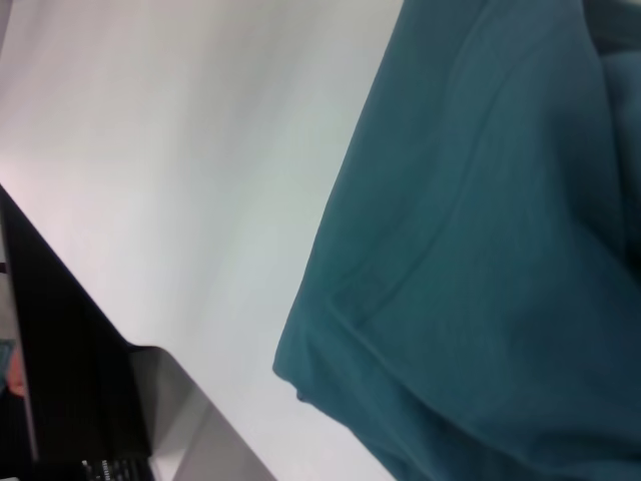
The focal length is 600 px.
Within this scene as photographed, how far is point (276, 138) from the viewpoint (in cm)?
36.3

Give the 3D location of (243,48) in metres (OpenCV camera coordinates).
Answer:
(-0.053, -0.125, 0.391)

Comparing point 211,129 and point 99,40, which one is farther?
point 99,40

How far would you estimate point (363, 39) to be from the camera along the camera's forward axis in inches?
12.80

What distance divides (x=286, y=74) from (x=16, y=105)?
0.430 meters

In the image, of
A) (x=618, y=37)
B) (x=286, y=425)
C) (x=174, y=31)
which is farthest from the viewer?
(x=174, y=31)

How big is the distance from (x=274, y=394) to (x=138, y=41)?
11.93 inches

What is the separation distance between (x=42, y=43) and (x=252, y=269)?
41.0cm

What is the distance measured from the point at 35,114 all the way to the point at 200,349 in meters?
0.362

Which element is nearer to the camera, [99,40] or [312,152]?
[312,152]

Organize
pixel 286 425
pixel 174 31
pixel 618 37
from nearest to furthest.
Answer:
1. pixel 618 37
2. pixel 286 425
3. pixel 174 31

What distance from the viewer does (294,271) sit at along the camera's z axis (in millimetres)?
344

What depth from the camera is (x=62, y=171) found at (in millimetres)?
554

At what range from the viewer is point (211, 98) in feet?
1.344

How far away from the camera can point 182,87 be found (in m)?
0.434

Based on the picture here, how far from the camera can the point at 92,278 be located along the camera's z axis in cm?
49.4

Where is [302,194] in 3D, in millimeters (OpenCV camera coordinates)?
(-13, -28, 345)

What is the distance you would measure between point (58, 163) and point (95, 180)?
8.0 centimetres

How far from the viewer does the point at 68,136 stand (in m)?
0.554

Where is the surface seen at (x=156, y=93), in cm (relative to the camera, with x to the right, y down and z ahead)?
(-12.7, -11.3, 45.7)

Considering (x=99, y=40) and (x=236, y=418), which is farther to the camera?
(x=99, y=40)

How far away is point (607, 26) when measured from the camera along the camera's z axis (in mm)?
235

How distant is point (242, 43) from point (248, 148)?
2.78 inches
